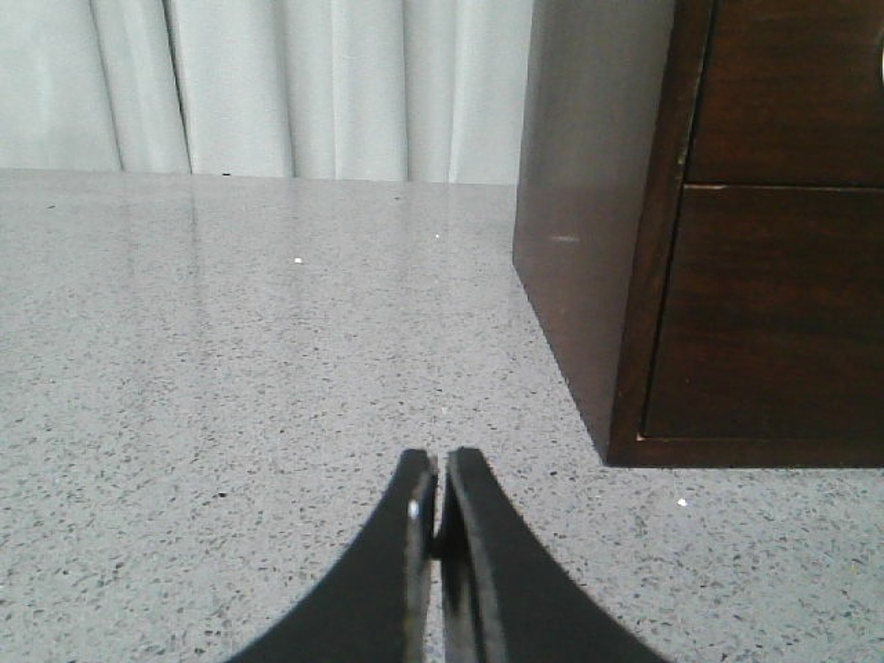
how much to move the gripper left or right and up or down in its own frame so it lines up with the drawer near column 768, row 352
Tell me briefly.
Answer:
It's 4.9 in to the right and 1.4 in down.
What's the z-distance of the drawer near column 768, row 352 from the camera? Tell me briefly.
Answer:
Roughly 10.2 in from the viewpoint.
